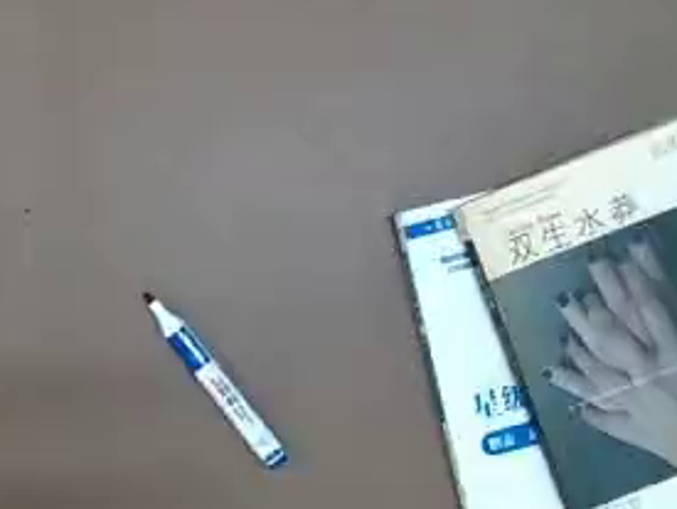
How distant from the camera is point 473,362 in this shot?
0.616 meters

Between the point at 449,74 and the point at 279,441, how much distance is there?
25.6cm

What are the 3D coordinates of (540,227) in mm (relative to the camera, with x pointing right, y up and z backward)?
(121, 16, -609)

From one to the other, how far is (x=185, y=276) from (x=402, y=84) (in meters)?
0.183

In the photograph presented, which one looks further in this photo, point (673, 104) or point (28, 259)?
point (673, 104)

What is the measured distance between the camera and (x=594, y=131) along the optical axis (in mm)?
644

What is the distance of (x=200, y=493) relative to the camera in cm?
59.3

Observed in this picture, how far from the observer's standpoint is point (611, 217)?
2.021 ft

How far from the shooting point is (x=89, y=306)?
58.2 centimetres

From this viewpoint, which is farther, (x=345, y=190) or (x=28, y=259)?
(x=345, y=190)

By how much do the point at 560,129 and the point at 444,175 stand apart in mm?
81

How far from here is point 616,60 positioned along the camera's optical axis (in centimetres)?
64.7

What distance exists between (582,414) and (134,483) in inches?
11.19

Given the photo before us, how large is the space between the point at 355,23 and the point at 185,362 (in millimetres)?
239

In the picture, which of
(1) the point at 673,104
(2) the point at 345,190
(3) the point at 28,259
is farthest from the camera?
(1) the point at 673,104

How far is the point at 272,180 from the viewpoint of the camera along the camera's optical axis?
23.81 inches

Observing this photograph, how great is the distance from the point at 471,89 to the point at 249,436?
0.260 m

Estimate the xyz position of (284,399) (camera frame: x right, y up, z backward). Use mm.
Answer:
(-35, -93, -604)

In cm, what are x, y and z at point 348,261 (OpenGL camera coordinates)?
(0.4, -0.5, -61.3)

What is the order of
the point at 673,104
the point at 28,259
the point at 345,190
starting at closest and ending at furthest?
the point at 28,259
the point at 345,190
the point at 673,104

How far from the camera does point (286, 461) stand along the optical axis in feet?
1.979

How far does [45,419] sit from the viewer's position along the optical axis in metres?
0.575

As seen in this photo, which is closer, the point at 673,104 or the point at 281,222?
the point at 281,222
